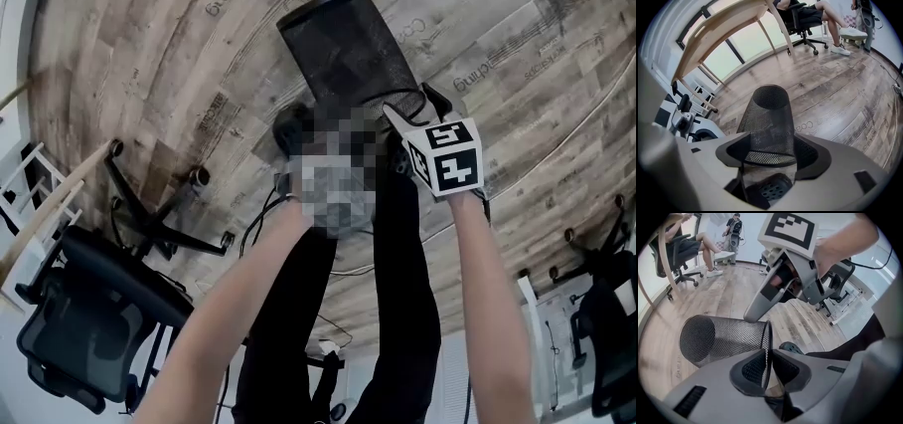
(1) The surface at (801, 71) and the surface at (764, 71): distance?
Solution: Approximately 45.3 cm
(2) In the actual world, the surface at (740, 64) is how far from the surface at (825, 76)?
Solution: Approximately 158.3 cm
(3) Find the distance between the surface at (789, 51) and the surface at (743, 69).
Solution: Approximately 88.9 cm
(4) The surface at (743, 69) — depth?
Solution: Approximately 108.3 cm
